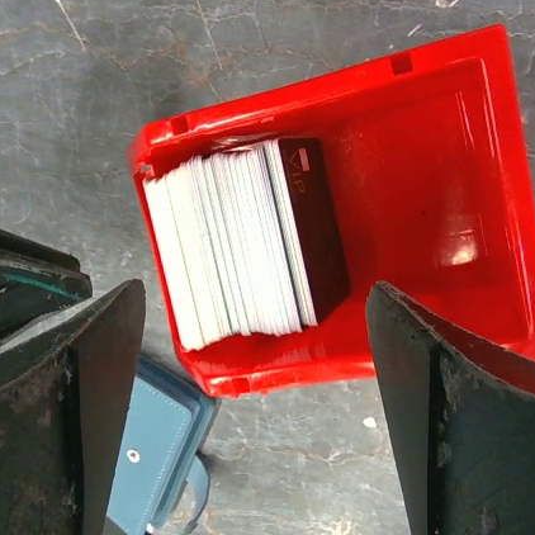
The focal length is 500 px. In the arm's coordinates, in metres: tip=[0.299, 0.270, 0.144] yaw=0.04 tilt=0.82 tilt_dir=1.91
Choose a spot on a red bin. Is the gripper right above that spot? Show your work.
Red bin: pixel (418, 129)
Where the gripper would land: (304, 254)
Error right in the image ≈ 0.048 m
Error up in the image ≈ 0.057 m
Image right, in the arm's axes = (cos(yaw), sin(yaw)) = (cos(0.04), sin(0.04)) = (0.999, 0.040)
Image up, in the arm's axes = (-sin(yaw), cos(yaw)) = (-0.040, 0.999)
Move = error right × image right + error up × image up = 0.048 × (0.999, 0.040) + 0.057 × (-0.040, 0.999) = (0.046, 0.059) m
Goal = tip + move = (0.299, 0.270) + (0.046, 0.059) = (0.345, 0.329) m
Length of the move = √(0.046² + 0.059²) = 0.075 m
Lined up (within 0.02 m)? 0.075 ≥ 0.02, so no
